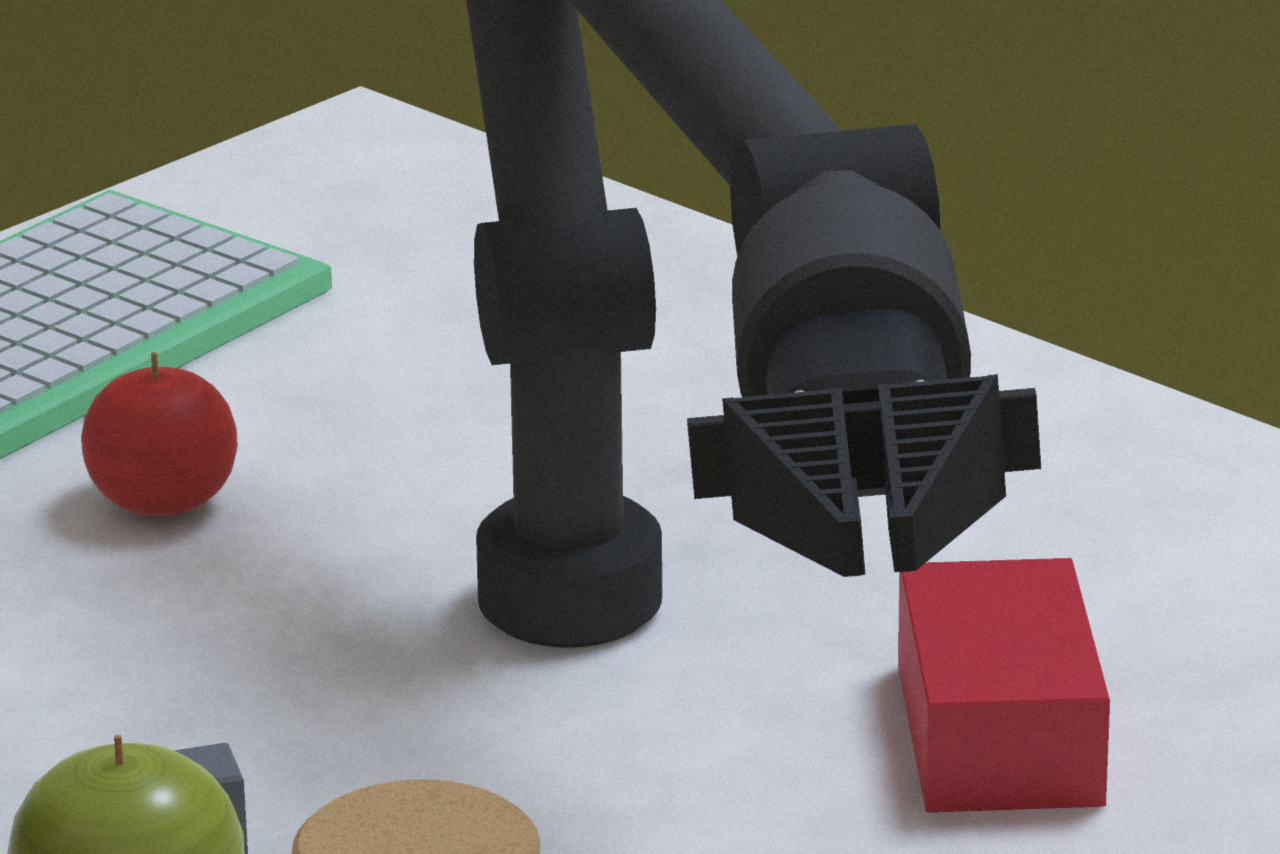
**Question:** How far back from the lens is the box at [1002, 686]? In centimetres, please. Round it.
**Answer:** Depth: 165 centimetres.

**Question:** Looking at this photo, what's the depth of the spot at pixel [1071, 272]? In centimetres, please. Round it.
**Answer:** Around 384 centimetres.

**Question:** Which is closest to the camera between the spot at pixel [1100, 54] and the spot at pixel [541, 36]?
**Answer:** The spot at pixel [541, 36], it seems.

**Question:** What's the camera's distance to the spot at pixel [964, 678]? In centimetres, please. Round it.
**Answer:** That's 165 centimetres.

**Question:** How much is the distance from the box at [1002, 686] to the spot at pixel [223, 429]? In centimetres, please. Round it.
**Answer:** 35 centimetres

